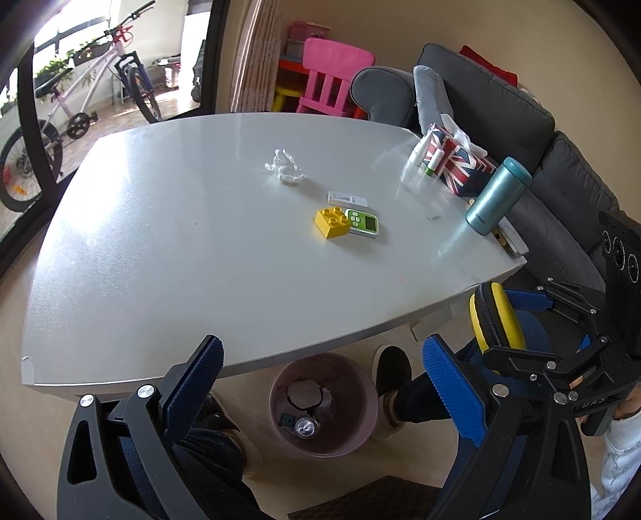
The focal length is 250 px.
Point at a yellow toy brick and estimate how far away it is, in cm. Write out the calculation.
Pixel: (332, 223)
Opposite edges: (317, 226), (346, 217)
Span in pixels = sqrt((346 - 317)^2 + (226 - 217)^2) = 30 px
Physical span: about 3.7 cm
Distance = focal length * physical span / span in pixels = 250 * 3.7 / 30 = 30.8 cm
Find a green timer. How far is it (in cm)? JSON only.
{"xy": [363, 223], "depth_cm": 31.8}
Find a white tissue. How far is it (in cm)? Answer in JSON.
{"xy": [283, 165], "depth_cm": 32.3}
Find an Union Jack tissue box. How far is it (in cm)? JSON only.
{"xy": [466, 174], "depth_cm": 43.0}
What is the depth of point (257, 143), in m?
0.390
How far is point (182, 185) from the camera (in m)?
0.291
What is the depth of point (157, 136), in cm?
35.5
